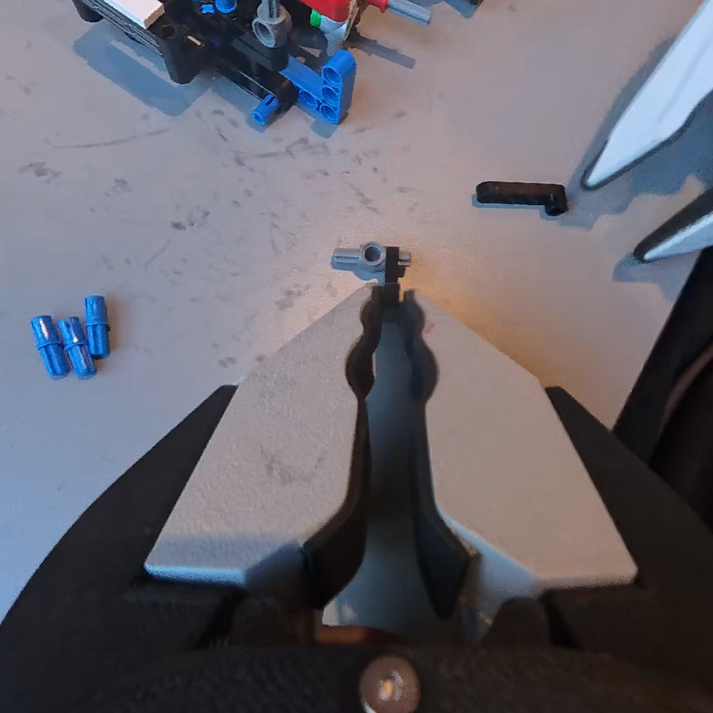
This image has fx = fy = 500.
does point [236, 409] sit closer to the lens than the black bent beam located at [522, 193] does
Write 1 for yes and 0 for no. 1
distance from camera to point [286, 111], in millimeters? 164 millimeters
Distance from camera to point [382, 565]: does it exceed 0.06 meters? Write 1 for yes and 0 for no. 1
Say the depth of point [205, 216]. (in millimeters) 154 millimeters
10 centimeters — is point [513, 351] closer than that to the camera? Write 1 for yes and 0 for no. 0
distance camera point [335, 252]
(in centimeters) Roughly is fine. 15 centimeters
